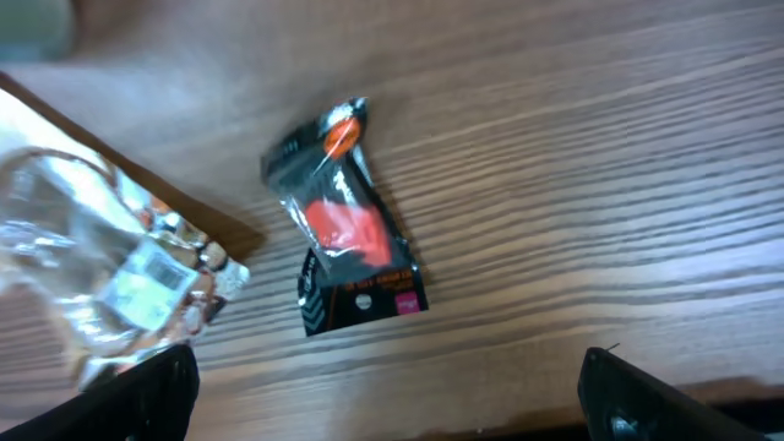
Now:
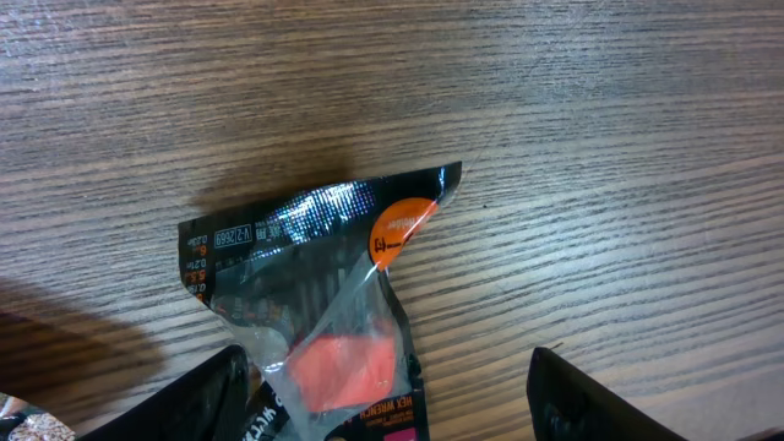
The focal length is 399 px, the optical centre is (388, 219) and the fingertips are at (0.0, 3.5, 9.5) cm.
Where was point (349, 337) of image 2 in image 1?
[334, 203]
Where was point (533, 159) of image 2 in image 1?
[454, 102]
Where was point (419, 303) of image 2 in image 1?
[403, 202]
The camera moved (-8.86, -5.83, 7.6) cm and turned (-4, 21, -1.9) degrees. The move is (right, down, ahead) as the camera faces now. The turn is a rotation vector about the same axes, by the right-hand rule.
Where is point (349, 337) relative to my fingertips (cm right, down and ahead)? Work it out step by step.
Same point in image 1: (334, 203)
Lens distortion: small
Corrected for the turn = (334, 203) rotated by (4, -21, 1.9) degrees = (170, 166)
Parallax in x = 170 − 349 = -179 px
Pixels from centre = 170 − 388 = -218 px
Depth = (focal length × move right − pixels from centre × move ahead) ÷ parallax = (399 × (-8.86) − (-218) × 7.6) ÷ (-179) = (-3535.14 − (-1656.8)) ÷ (-179) = -1878.34 ÷ (-179) = 10.5 cm
Right of the camera = (x − centre x) × depth ÷ focal length = (349 − 388) × 10.5 ÷ 399 = -1.0 cm
Down from the camera = (y − centre y) × depth ÷ focal length = (337 − 219) × 10.5 ÷ 399 = 3.1 cm
Offset = (right, down, depth) − fingertips = (-1.0, 3.1, 10.5) − (0.0, 3.5, 9.5) = (-1.0, -0.4, 1.0) cm
Would the fingertips close on that exact spot? maybe
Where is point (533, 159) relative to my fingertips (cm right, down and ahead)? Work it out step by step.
Same point in image 1: (454, 102)
Lens distortion: small
Corrected for the turn = (454, 102) rotated by (4, -21, 1.9) degrees = (310, 70)
Parallax in x = 310 − 533 = -223 px
Pixels from centre = 310 − 388 = -78 px
Depth = (focal length × move right − pixels from centre × move ahead) ÷ parallax = (399 × (-8.86) − (-78) × 7.6) ÷ (-223) = (-3535.14 − (-592.8)) ÷ (-223) = -2942.34 ÷ (-223) = 13.2 cm
Right of the camera = (x − centre x) × depth ÷ focal length = (533 − 388) × 13.2 ÷ 399 = 4.8 cm
Down from the camera = (y − centre y) × depth ÷ focal length = (159 − 219) × 13.2 ÷ 399 = -2.0 cm
Offset = (right, down, depth) − fingertips = (4.8, -2.0, 13.2) − (0.0, 3.5, 9.5) = (4.8, -5.5, 3.7) cm
Would the fingertips close on that exact spot? no
